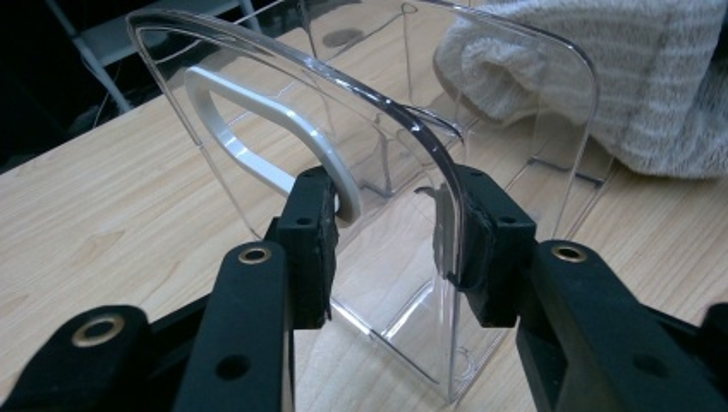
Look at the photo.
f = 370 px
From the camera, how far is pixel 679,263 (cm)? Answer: 18.7 cm
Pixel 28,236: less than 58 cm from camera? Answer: yes
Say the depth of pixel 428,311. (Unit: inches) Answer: 7.5 in
